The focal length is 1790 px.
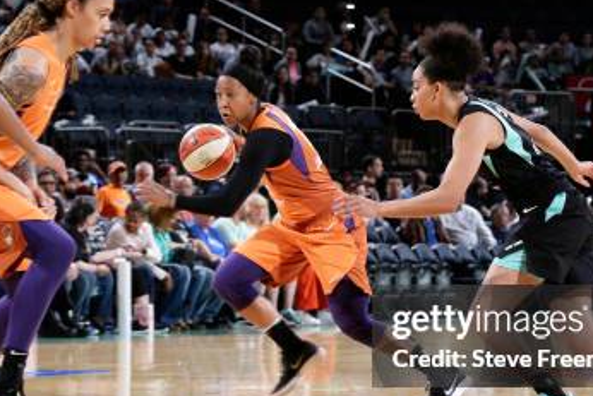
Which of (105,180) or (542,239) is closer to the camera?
(542,239)

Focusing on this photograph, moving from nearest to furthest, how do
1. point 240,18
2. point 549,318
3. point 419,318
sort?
point 549,318 < point 419,318 < point 240,18

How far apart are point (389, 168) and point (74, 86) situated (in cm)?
446

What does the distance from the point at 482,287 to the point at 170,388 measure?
2.34m

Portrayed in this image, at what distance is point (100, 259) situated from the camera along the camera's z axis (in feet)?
50.2

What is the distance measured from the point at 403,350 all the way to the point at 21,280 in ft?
6.69

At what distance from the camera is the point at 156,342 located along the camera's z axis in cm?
1433

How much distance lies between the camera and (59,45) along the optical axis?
721cm

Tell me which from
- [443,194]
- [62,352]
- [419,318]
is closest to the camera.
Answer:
[443,194]

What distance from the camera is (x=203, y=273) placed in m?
16.4

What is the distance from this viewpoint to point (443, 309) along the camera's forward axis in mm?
15308

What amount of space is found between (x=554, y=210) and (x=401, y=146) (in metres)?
15.8

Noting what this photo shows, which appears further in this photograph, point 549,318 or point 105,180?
point 105,180

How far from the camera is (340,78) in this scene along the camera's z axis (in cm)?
2490

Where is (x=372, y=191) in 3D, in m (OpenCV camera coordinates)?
(0.78, -0.07, 18.40)

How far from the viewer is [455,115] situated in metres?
7.45

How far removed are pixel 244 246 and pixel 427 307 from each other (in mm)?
9044

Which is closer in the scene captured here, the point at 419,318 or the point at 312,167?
the point at 312,167

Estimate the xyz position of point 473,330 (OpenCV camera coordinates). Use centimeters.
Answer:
(80, 60, 806)

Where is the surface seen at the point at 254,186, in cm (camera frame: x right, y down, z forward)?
(-17, -5, 737)

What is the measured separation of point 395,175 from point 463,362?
12.8 meters

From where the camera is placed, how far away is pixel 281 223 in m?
8.17

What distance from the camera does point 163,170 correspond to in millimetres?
16383
